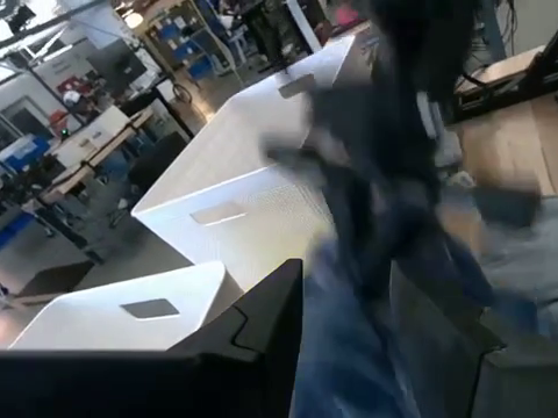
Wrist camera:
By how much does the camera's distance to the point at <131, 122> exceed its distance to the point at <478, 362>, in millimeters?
It's 3600 millimeters farther away.
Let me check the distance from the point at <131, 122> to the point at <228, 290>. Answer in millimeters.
Roughly 3729 millimeters.
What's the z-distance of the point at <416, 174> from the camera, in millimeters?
I'd say 199 millimeters.
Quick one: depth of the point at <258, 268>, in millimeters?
It's roughly 531 millimeters from the lens.
